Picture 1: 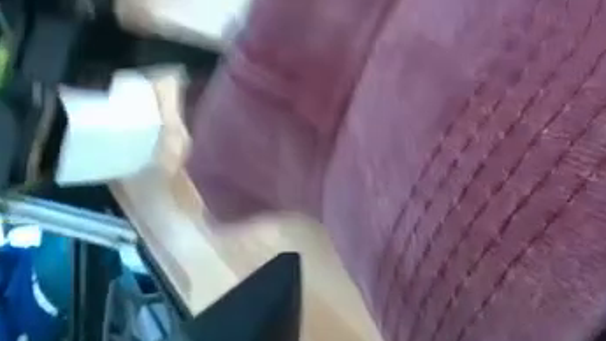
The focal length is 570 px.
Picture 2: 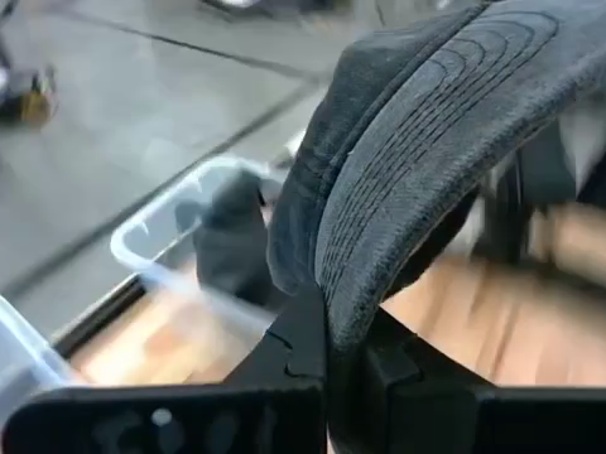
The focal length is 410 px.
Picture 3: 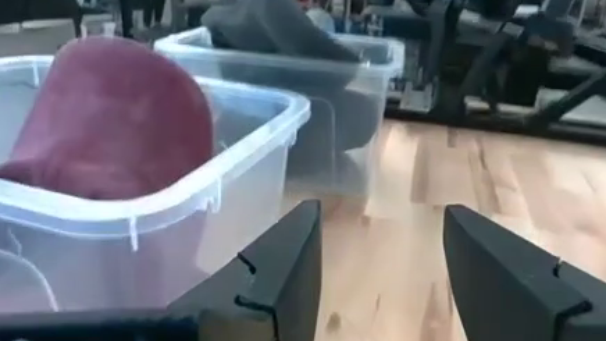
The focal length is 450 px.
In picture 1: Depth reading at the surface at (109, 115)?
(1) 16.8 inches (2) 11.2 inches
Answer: (1)
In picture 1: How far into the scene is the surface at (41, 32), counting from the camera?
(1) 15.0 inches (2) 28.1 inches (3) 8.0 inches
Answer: (3)
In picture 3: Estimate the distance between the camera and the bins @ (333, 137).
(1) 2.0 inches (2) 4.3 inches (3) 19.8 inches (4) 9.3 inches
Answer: (3)
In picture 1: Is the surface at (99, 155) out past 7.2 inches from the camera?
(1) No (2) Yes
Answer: (2)
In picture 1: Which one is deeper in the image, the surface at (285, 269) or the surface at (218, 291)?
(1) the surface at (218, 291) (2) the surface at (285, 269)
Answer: (1)
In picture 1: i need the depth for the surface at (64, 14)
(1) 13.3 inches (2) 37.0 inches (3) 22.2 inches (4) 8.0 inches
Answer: (4)
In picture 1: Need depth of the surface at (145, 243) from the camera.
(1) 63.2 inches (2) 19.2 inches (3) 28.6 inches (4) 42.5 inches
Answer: (2)
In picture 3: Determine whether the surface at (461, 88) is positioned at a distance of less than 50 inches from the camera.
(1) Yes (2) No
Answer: (1)
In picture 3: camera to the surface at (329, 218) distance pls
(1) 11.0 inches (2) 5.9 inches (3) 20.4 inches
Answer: (3)
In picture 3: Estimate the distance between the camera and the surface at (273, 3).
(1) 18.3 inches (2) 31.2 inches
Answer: (1)
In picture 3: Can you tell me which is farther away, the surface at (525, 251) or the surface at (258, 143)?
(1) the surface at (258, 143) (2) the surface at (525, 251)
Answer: (1)
